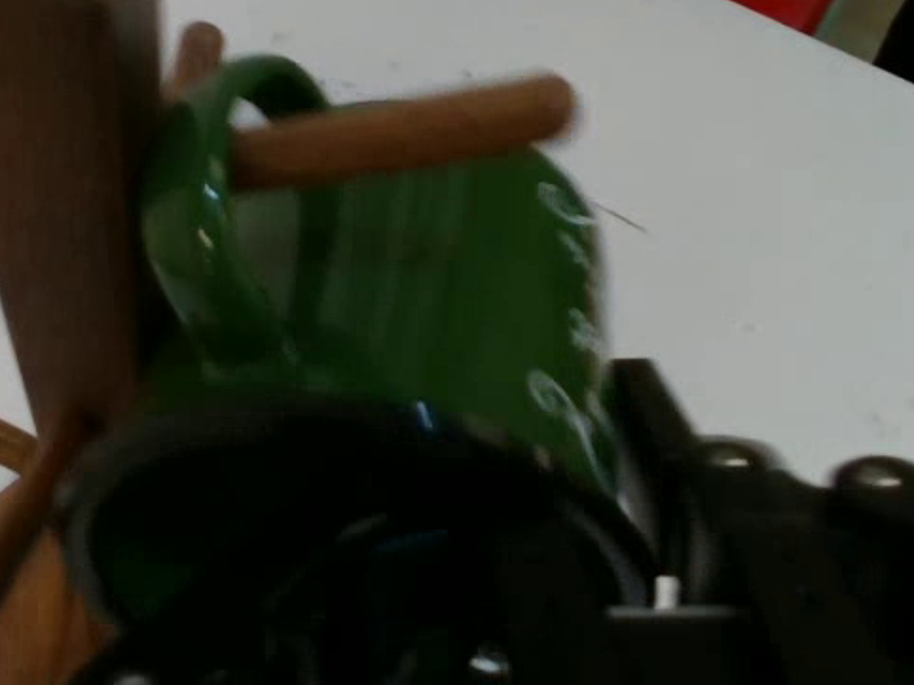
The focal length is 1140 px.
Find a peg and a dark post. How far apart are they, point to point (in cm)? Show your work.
Peg: at (402, 129), depth ≈ 15.2 cm
Dark post: at (46, 133), depth ≈ 15.1 cm
Gap in the image plane ≈ 4.7 cm
Depth gap = 15.2 - 15.1 = 0.1 cm
Distance = √(gap in the image plane² + depth gap²) = √(4.7² + 0.1²) = 4.7 cm
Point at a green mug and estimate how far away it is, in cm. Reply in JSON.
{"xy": [416, 289], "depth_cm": 16.8}
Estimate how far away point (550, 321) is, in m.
0.172
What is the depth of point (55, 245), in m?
0.172
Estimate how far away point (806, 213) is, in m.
0.523
